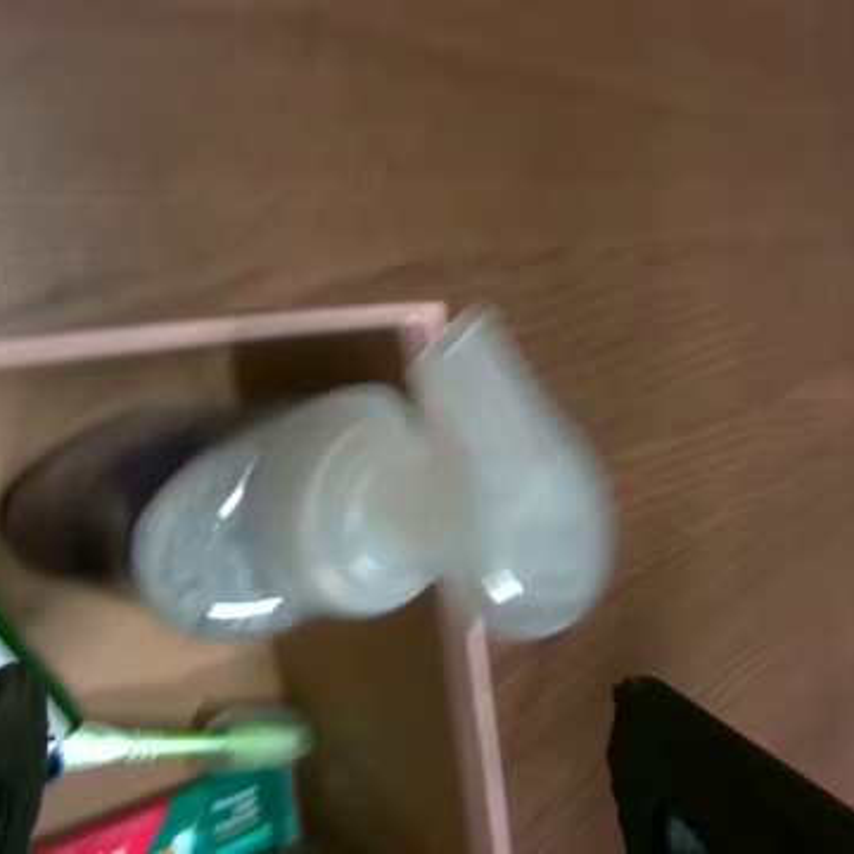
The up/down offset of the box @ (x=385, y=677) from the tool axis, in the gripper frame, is 0.092 m down.
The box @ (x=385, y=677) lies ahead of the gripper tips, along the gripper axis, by 0.100 m.
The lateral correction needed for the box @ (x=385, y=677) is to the right.
